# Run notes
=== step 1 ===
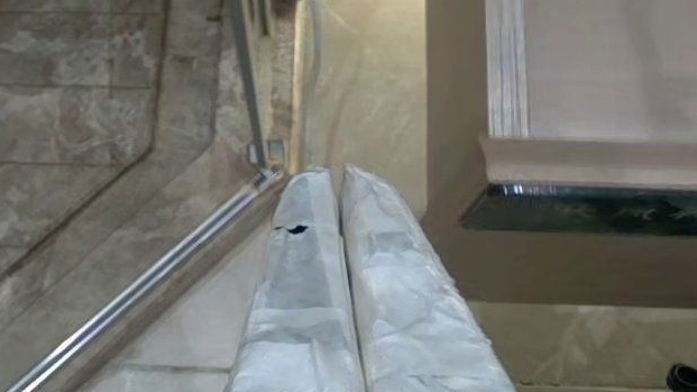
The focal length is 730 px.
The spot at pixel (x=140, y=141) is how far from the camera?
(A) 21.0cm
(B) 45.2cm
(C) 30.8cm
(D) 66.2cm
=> (D) 66.2cm
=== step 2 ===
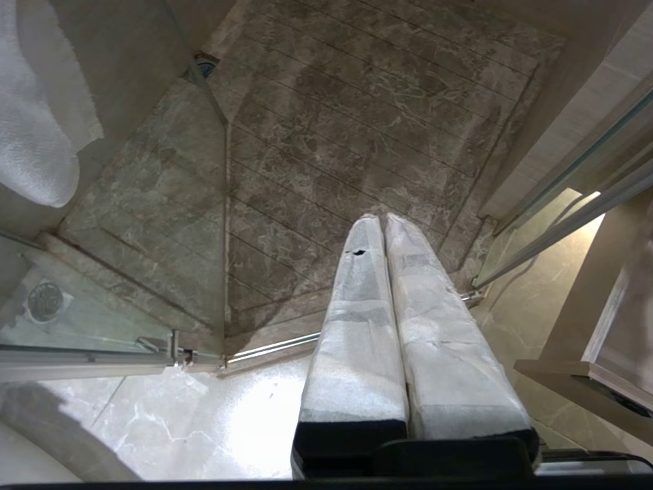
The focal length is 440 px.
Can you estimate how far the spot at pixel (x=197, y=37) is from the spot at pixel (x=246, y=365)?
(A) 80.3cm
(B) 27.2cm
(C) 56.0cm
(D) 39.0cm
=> (A) 80.3cm
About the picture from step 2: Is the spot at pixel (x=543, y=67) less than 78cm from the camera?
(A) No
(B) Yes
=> (A) No
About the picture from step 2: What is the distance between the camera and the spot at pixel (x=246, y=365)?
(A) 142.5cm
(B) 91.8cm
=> (B) 91.8cm
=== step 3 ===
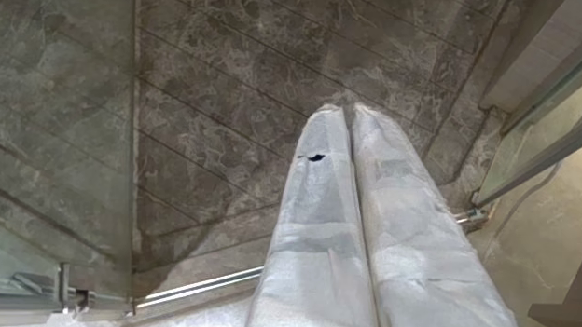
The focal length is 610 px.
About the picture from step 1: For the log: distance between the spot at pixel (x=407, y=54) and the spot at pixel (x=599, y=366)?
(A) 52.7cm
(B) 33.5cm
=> (B) 33.5cm
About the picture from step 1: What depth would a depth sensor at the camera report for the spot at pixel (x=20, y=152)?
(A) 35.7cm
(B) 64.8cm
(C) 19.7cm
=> (B) 64.8cm
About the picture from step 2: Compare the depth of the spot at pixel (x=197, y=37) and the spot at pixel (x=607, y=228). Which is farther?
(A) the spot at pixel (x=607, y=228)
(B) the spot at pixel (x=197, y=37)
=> (B) the spot at pixel (x=197, y=37)
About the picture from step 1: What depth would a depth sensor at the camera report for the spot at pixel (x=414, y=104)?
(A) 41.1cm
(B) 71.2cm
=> (B) 71.2cm
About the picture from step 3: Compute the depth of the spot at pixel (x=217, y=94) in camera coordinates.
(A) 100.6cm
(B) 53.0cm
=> (A) 100.6cm
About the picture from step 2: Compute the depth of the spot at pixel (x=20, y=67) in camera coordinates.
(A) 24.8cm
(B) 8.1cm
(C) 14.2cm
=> (A) 24.8cm
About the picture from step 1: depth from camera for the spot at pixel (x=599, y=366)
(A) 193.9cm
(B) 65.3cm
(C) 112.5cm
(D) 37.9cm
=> (B) 65.3cm
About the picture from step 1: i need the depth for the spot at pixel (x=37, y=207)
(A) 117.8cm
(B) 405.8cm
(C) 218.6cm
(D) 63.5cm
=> (D) 63.5cm
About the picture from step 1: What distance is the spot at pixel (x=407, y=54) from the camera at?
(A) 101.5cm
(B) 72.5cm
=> (B) 72.5cm
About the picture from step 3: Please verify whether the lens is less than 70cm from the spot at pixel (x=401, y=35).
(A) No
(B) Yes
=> (A) No
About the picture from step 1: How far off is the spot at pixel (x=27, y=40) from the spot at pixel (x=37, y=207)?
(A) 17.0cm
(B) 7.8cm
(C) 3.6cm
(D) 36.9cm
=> (A) 17.0cm
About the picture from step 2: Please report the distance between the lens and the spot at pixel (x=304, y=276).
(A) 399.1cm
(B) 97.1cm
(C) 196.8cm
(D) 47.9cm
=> (B) 97.1cm
